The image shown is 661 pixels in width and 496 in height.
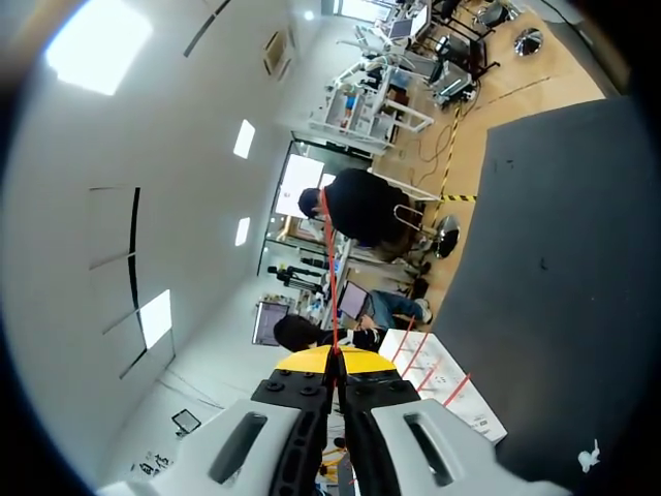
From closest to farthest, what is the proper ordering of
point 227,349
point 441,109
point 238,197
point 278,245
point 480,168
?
1. point 480,168
2. point 441,109
3. point 227,349
4. point 238,197
5. point 278,245

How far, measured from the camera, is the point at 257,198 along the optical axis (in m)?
4.656

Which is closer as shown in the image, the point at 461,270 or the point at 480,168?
the point at 461,270

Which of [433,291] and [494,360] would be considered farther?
[433,291]

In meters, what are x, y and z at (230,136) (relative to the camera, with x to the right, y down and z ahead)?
(-1.532, -1.690, 2.576)

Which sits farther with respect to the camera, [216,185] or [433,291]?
[216,185]

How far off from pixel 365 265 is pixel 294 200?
0.932 meters

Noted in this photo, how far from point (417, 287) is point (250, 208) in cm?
386.5

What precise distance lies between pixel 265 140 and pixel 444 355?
4610 millimetres

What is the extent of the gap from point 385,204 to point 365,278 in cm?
241.8

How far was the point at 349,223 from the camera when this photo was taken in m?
1.403

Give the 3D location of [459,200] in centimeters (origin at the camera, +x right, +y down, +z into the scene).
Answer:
(101.0, -42.8, 155.0)

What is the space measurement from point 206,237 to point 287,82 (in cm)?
355.9

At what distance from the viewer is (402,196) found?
1442 mm

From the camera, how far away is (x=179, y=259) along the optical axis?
90.01 inches

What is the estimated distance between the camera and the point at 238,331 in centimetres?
355.2

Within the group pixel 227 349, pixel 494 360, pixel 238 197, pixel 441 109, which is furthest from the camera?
pixel 238 197

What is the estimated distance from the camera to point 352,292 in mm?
1629

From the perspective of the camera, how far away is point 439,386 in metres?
0.240

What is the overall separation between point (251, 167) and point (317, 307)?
3061 millimetres

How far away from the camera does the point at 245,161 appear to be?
339.4 cm

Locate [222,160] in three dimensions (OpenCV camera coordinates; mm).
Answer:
(-1640, -1334, 2637)

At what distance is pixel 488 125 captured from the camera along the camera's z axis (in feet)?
3.928
